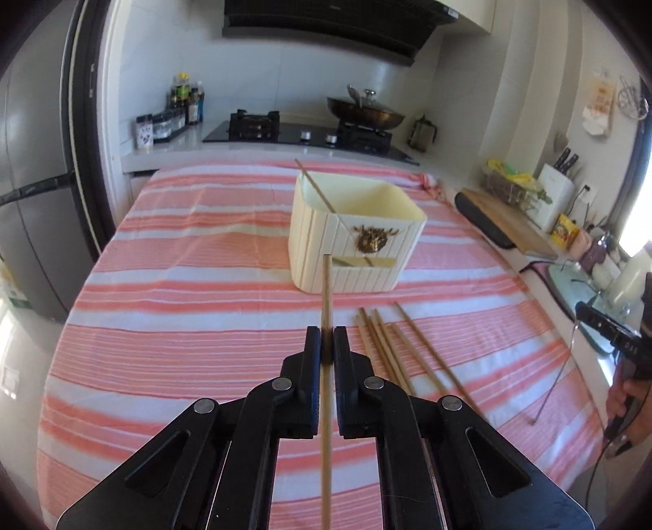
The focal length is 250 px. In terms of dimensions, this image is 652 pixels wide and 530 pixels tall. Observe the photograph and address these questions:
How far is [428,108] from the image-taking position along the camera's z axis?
1.061 metres

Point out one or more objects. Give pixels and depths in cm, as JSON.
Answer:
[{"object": "striped cloth", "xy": [183, 285], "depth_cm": 30.1}, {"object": "cream ribbed box", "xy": [359, 249], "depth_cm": 30.0}, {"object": "wooden chopstick", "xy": [327, 285], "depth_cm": 15.2}]

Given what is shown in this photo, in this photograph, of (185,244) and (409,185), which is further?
(409,185)

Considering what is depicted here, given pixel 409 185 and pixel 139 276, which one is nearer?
pixel 139 276

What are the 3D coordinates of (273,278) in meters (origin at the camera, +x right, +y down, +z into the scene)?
(-0.071, 0.012, 0.348)

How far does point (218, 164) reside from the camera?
0.582 metres

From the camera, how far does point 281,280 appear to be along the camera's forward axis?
0.347m

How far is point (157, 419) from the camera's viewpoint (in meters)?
0.172

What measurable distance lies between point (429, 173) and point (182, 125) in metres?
0.954

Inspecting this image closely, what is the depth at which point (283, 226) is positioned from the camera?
44.4 centimetres

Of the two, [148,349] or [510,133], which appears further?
[510,133]

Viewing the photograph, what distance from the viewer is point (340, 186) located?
1.213 feet

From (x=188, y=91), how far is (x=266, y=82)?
0.367m

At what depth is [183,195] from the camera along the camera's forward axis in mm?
480

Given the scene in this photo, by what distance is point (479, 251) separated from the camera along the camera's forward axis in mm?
520

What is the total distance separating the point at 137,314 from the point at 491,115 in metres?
1.209

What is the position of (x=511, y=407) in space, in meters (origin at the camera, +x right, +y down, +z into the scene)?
(0.260, 0.190, 0.237)

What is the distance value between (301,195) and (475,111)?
1.010 m
